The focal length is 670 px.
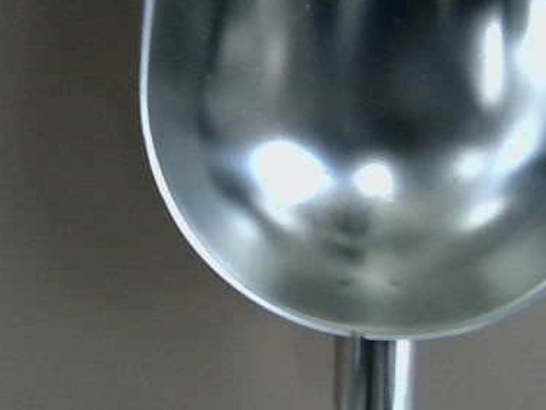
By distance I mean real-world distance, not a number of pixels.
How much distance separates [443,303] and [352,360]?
0.053 meters

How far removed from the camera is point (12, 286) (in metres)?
0.205

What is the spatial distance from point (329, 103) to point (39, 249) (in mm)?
103

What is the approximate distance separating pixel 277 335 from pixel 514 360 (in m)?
0.070

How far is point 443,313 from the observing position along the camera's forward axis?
0.486 ft

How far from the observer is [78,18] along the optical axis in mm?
166

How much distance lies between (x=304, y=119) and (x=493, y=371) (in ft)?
0.351

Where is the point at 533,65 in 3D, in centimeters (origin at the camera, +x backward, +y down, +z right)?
(-14.7, -3.1, 5.7)

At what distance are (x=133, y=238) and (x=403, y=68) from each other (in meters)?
0.093

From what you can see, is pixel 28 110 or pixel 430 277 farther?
pixel 28 110

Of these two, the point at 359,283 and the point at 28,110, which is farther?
the point at 28,110

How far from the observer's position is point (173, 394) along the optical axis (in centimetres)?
21.9

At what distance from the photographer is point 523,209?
151 millimetres

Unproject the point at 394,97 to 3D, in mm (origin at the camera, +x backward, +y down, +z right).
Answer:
(-146, -23, 26)

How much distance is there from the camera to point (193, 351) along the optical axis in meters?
0.211

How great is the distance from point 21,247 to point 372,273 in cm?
10.9

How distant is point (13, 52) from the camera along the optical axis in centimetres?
17.1

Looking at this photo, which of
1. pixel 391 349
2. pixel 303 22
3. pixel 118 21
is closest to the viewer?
pixel 303 22

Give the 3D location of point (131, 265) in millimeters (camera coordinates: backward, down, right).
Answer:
(-198, 18, -42)

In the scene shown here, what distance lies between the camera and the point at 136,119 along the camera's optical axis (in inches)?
6.97

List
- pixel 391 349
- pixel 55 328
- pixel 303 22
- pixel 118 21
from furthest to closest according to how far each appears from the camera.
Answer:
pixel 55 328
pixel 391 349
pixel 118 21
pixel 303 22

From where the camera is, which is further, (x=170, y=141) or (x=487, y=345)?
(x=487, y=345)

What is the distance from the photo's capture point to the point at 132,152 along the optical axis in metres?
0.182
